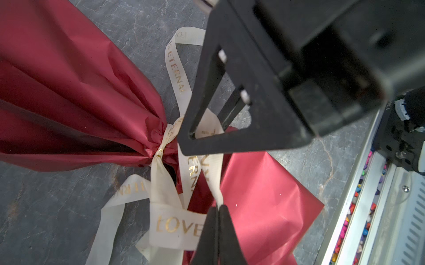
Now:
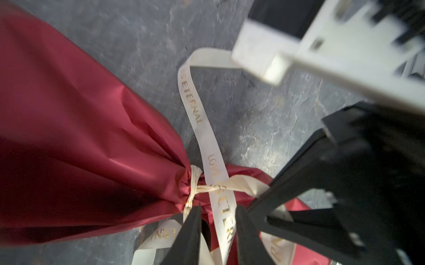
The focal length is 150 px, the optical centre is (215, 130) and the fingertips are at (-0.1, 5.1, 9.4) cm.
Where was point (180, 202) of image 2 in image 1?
[150, 147]
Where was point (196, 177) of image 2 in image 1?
[170, 132]
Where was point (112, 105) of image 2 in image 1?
[97, 54]
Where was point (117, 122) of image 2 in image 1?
[100, 70]
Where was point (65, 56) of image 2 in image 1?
[63, 10]
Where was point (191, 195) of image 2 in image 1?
[162, 144]
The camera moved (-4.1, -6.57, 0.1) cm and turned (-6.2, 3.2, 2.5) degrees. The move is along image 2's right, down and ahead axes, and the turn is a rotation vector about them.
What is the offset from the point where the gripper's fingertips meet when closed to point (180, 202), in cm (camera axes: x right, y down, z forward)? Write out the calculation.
In image 1: (150, 147)
Lens distortion: small
Corrected for the turn = (150, 147) rotated by (6.2, -3.2, -2.5) degrees = (141, 134)
Parallax in y = 134 − 202 = -68 px
Pixels from centre = 134 − 130 = 4 px
Depth = (focal length × move down − pixels from centre × move ahead) ÷ parallax = (150 × (-6.57) − 4 × 0.1) ÷ (-68) = (-985.5 − 0.4) ÷ (-68) = -985.9 ÷ (-68) = 14.5 cm
Right of the camera ≈ -3.4 cm
Down from the camera ≈ 6.6 cm
Offset = (right, down, depth) − fingertips = (-3.4, 6.6, 14.5) − (-0.1, 5.1, 9.4) = (-3.3, 1.5, 5.1) cm
If I closed now, would that point be between the fingertips? no
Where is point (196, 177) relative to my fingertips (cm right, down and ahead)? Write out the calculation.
In image 1: (170, 132)
Lens distortion: small
Corrected for the turn = (170, 132) rotated by (6.2, -3.2, -2.5) degrees = (160, 118)
Parallax in y = 118 − 177 = -59 px
Pixels from centre = 118 − 130 = -12 px
Depth = (focal length × move down − pixels from centre × move ahead) ÷ parallax = (150 × (-6.57) − (-12) × 0.1) ÷ (-59) = (-985.5 − (-1.2)) ÷ (-59) = -984.3 ÷ (-59) = 16.7 cm
Right of the camera ≈ -2.1 cm
Down from the camera ≈ 5.0 cm
Offset = (right, down, depth) − fingertips = (-2.1, 5.0, 16.7) − (-0.1, 5.1, 9.4) = (-2.0, -0.1, 7.3) cm
If I closed now, would that point be between the fingertips? no
